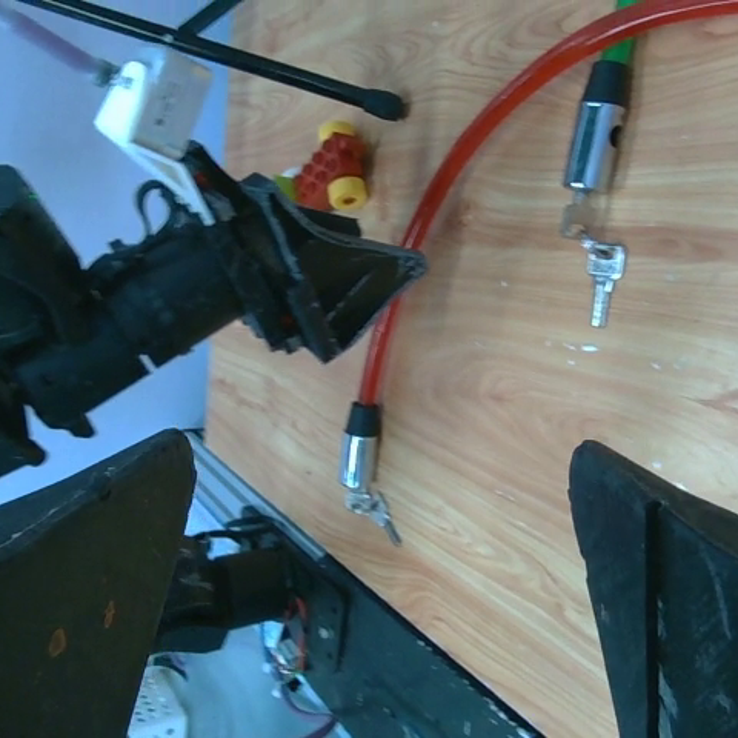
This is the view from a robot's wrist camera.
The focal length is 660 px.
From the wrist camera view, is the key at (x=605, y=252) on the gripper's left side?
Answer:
no
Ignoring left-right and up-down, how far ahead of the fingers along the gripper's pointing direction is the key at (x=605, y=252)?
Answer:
Around 16.3 centimeters forward.
